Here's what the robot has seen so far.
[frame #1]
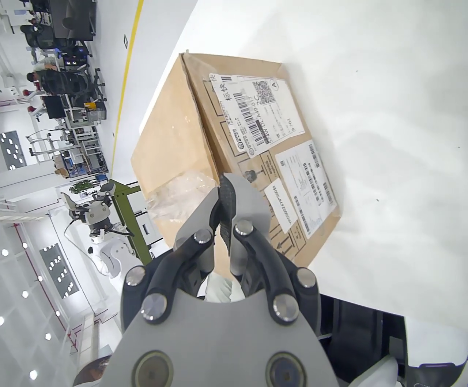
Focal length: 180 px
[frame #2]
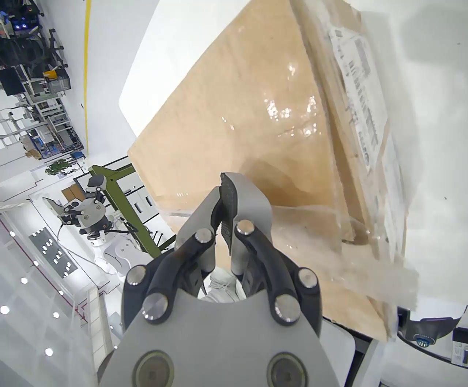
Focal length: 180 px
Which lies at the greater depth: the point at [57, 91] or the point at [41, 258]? The point at [41, 258] sits farther back.
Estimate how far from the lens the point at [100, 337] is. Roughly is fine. Approximately 4622 mm.
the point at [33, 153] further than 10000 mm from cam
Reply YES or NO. NO
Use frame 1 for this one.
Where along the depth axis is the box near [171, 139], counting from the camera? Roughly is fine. I'd estimate 191 mm.
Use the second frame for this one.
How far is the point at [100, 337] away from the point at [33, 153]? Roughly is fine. I get 5573 mm.
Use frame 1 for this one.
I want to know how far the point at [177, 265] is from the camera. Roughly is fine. Roughly 71 mm from the viewpoint.
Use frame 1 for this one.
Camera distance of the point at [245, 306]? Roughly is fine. 58 mm.
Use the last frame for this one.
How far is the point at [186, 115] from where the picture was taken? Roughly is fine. Its depth is about 154 mm.
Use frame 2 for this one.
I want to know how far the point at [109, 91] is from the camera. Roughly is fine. That's 2190 mm.
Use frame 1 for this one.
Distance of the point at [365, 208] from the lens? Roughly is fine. Looks like 223 mm.
